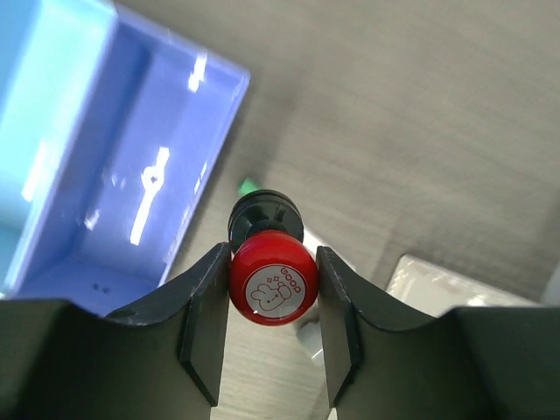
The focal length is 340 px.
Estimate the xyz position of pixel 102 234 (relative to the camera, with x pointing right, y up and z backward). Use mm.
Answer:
(-134, -18, -255)

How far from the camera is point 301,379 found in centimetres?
30.3

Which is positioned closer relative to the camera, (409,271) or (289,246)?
(289,246)

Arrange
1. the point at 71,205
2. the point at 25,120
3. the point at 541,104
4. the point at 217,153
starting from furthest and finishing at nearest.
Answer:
the point at 541,104 → the point at 25,120 → the point at 71,205 → the point at 217,153

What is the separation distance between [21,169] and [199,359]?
24.0 centimetres

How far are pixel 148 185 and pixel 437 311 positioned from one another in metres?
0.224

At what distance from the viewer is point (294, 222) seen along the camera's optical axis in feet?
0.562

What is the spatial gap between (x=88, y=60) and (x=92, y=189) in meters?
0.088

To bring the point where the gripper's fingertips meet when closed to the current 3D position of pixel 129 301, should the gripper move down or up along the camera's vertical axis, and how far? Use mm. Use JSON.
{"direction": "down", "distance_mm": 44}

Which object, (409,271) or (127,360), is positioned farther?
(409,271)

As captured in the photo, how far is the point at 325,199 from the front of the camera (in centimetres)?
27.7

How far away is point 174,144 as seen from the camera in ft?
0.827

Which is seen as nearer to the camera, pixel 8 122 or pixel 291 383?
pixel 8 122

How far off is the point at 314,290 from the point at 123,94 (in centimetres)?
18.7

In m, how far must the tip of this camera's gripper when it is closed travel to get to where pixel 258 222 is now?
0.021

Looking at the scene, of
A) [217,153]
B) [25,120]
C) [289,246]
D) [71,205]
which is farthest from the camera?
[25,120]

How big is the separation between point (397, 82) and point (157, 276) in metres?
0.242

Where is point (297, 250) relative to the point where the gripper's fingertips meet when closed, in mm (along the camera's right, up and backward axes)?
(9, 3, 24)

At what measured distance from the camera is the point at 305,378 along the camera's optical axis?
11.96 inches

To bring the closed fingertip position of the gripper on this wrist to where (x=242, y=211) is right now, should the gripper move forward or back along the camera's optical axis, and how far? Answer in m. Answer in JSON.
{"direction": "forward", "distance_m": 0.024}

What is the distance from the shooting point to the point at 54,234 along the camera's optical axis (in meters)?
0.206

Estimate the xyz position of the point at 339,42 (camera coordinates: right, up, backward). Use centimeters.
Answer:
(4.3, 12.6, -25.7)

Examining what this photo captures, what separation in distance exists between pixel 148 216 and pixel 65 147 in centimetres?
9.0

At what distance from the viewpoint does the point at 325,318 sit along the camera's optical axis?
10.8 cm

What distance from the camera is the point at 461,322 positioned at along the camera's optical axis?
3.5 centimetres

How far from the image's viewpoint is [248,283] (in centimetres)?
12.3

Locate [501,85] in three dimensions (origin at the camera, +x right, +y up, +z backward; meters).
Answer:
(0.182, 0.102, -0.280)
